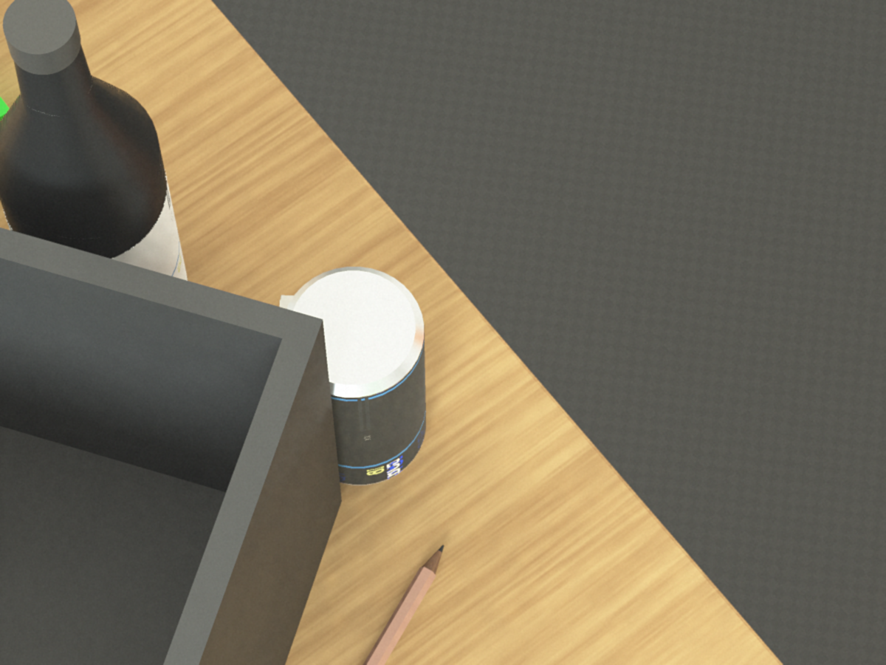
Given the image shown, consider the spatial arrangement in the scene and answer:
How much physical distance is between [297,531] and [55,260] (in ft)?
0.578

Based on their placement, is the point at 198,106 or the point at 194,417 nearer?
the point at 194,417

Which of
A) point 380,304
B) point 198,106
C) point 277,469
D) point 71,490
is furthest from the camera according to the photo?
point 198,106

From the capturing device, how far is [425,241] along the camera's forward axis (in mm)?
2443

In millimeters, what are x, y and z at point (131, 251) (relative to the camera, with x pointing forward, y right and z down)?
(1252, -142, -37)

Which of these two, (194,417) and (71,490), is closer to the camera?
(194,417)

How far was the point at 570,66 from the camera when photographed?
2.515m

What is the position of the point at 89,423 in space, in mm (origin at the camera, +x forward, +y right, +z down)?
(1327, -171, 44)

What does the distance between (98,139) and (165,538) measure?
24.5 cm

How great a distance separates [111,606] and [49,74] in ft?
1.022

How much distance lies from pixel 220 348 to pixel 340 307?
0.318 feet

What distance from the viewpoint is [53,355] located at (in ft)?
4.127

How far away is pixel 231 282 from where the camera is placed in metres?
1.408

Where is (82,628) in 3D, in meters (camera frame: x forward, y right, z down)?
(1.330, -0.175, 0.143)

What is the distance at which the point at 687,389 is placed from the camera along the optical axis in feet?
7.823

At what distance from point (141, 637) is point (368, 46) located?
1.267 metres

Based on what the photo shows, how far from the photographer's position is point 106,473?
4.468 ft

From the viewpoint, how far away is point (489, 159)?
97.48 inches

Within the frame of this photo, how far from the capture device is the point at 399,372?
4.121ft

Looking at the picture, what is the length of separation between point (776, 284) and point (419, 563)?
3.715 feet

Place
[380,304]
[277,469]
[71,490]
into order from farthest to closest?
[71,490] → [380,304] → [277,469]

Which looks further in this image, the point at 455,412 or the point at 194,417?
the point at 455,412

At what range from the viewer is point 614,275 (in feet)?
7.968
